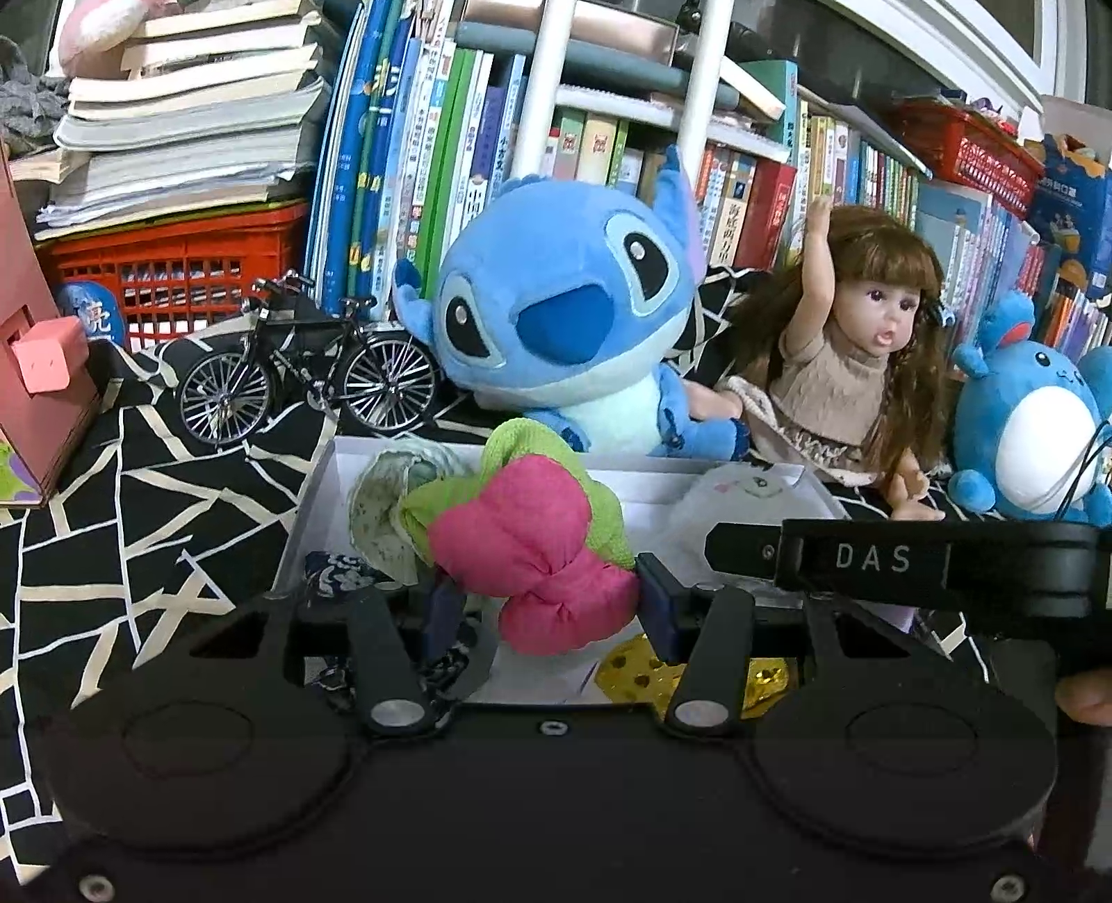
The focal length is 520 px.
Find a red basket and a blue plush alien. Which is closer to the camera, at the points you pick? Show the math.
Red basket: pixel (175, 277), depth: about 27.2 cm
Blue plush alien: pixel (557, 305), depth: about 23.8 cm
Depths: 23.8 < 27.2
Answer: blue plush alien
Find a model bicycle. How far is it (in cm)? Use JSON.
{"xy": [368, 371], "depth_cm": 32.1}
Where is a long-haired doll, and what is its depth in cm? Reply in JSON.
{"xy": [839, 352], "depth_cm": 34.9}
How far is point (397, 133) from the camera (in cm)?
28.4
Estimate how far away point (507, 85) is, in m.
0.301
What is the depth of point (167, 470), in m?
0.254
